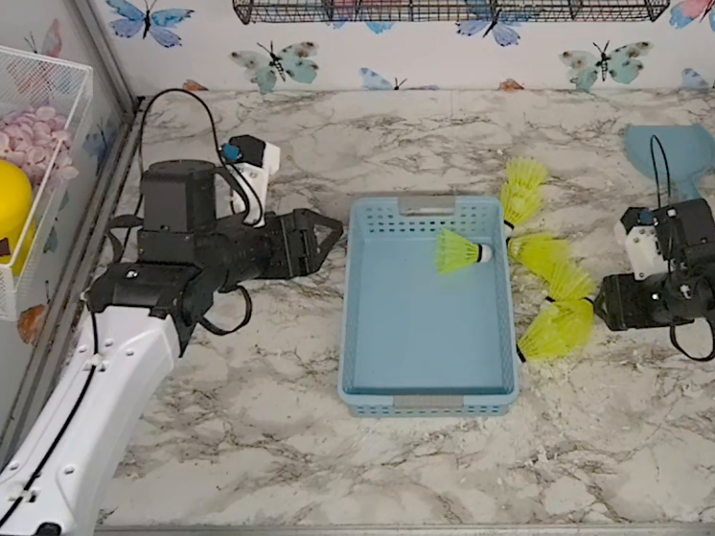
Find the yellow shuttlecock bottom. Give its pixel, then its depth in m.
(452, 249), 0.997 m
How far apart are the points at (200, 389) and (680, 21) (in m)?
0.897
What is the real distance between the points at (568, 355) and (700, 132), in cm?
47.5
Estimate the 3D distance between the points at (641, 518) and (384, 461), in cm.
30.1
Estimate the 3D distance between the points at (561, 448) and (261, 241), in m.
0.446
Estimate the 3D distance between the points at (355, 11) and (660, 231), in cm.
59.7
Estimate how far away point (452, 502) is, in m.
0.831
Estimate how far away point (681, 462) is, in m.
0.861
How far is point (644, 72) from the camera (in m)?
1.236
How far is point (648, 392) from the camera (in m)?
0.916
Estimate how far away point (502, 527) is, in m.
0.825
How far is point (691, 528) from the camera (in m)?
0.824
